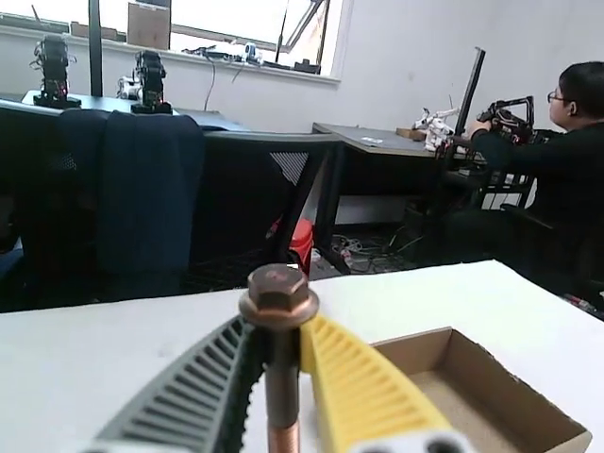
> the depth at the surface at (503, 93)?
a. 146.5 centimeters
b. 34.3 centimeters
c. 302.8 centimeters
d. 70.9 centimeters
c. 302.8 centimeters
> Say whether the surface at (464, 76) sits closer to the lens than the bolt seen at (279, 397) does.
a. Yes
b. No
b. No
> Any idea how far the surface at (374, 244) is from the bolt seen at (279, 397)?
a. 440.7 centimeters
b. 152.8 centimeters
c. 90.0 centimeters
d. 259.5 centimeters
d. 259.5 centimeters
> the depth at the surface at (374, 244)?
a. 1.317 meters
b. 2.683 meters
b. 2.683 meters
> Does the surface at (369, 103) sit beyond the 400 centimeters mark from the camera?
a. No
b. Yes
a. No
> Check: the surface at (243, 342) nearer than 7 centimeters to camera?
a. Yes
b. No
b. No
